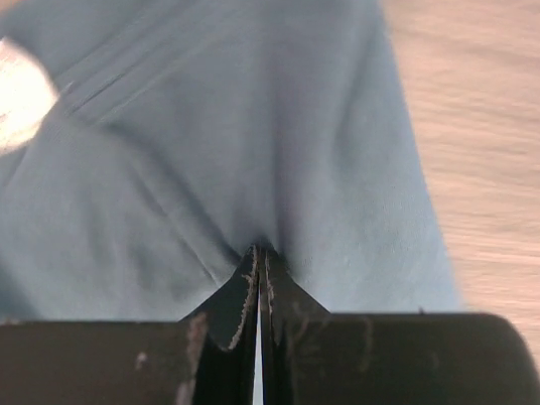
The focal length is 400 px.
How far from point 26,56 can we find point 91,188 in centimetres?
4.4

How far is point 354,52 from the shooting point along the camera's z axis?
12.5 centimetres

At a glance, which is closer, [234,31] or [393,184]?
[234,31]

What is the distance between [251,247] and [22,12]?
100 millimetres

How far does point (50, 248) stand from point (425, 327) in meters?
0.14

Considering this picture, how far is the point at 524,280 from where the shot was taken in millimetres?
177

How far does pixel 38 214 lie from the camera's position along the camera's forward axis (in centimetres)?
13.6

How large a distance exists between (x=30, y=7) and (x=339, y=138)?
0.329ft

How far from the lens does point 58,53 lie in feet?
0.38

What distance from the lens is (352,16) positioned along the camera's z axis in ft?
0.40

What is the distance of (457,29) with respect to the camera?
0.422 ft

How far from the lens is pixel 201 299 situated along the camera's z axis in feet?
0.51

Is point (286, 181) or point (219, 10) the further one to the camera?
point (286, 181)

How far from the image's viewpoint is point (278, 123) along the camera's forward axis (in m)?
0.13

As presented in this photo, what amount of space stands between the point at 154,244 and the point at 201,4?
83 millimetres

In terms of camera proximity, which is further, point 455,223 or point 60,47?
point 455,223

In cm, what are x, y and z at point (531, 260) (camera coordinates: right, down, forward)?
(11.6, 2.6, 17.3)

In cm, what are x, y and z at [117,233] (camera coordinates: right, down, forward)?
(-5.5, 1.1, 14.2)

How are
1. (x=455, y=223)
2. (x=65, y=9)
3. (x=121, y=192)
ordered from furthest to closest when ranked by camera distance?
(x=455, y=223) > (x=121, y=192) > (x=65, y=9)

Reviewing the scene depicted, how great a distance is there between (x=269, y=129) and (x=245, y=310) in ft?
0.22

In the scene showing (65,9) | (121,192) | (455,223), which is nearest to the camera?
(65,9)

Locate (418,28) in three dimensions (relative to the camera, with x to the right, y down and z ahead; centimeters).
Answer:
(4.8, -5.6, 12.7)

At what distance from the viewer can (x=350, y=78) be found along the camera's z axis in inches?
5.06
